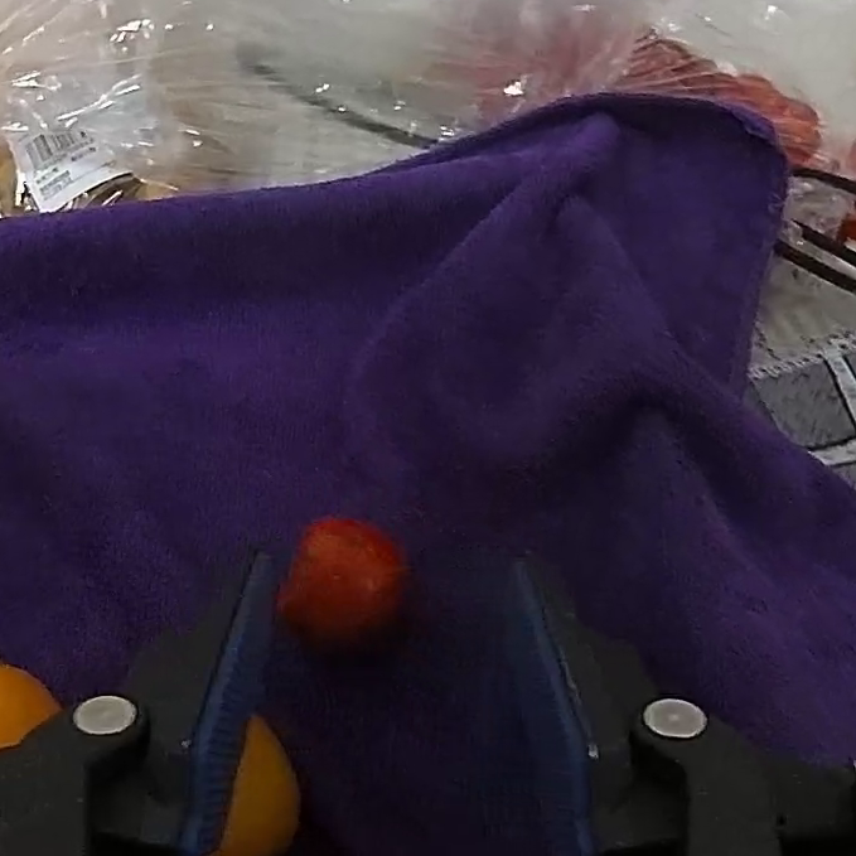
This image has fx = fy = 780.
Does a 1.5 inches opening suffice to grasp the red fruit at (x=343, y=593) across its width? True or false? true
closest to cam between the red fruit at (x=343, y=593) and the towel at (x=13, y=439)? the red fruit
If you stretched a string from the red fruit at (x=343, y=593) straight to the towel at (x=13, y=439), how long would it be, in inches? 4.0 inches
